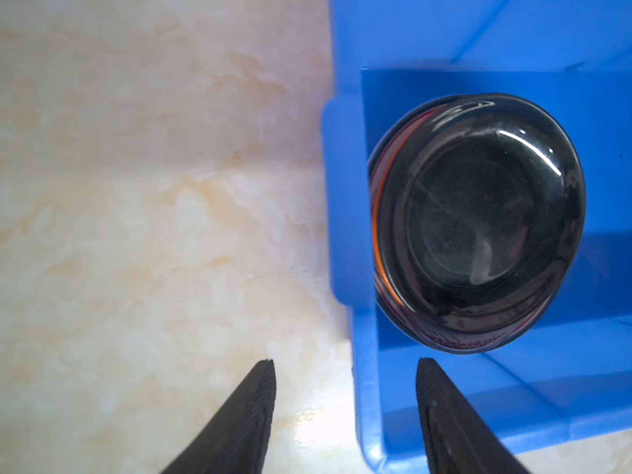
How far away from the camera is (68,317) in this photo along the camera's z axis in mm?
212

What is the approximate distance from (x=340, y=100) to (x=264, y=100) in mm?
109

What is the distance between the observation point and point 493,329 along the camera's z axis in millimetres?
187

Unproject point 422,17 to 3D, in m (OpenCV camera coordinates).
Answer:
(0.068, -0.131, 0.159)

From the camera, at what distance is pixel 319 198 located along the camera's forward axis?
0.708 feet

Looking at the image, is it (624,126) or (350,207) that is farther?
(624,126)

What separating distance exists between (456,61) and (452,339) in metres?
0.206

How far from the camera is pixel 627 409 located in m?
0.128

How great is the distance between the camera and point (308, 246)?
0.710 feet

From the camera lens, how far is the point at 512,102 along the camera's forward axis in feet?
0.533

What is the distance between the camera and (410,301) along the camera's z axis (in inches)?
7.13

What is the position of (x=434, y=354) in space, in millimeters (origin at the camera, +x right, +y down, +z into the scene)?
(93, 85, 200)

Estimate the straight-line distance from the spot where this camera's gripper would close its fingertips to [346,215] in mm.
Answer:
66

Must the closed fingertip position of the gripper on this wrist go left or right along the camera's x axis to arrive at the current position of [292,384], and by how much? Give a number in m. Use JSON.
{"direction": "left", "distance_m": 0.027}

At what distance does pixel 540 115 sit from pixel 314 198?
0.552 ft

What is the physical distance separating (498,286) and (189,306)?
9.21 inches

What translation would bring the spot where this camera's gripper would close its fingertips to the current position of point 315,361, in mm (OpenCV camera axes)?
(-8, 46, 124)

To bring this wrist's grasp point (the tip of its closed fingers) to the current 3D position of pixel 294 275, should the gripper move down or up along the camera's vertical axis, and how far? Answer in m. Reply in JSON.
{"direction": "up", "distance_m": 0.020}

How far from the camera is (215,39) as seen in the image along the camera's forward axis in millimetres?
209

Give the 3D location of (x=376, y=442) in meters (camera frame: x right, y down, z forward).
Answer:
(0.029, 0.091, 0.127)

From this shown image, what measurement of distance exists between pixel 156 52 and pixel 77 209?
122 millimetres

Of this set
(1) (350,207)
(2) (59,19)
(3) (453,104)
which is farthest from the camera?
(2) (59,19)

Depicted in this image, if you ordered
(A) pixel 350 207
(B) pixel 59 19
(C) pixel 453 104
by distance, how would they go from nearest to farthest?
(A) pixel 350 207 < (C) pixel 453 104 < (B) pixel 59 19

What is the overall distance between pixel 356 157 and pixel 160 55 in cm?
18.4

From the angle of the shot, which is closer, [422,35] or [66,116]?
[422,35]

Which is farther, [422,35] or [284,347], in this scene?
[284,347]

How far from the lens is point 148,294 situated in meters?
0.213
